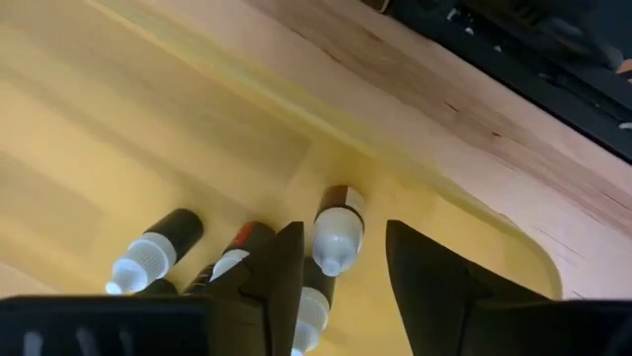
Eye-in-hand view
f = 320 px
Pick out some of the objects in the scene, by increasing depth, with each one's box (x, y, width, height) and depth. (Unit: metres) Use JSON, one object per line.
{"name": "black plastic device", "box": [362, 0, 270, 163], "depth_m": 0.110}
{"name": "small dropper bottle", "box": [312, 185, 52, 92], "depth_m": 0.112}
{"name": "small dropper bottle", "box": [291, 257, 44, 99], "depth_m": 0.118}
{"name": "small dropper bottle", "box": [106, 209, 97, 86], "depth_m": 0.121}
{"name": "small dropper bottle", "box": [210, 222, 66, 59], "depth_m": 0.137}
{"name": "yellow translucent tray", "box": [0, 0, 561, 352], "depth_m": 0.142}
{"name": "small dropper bottle", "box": [135, 278, 43, 19], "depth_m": 0.165}

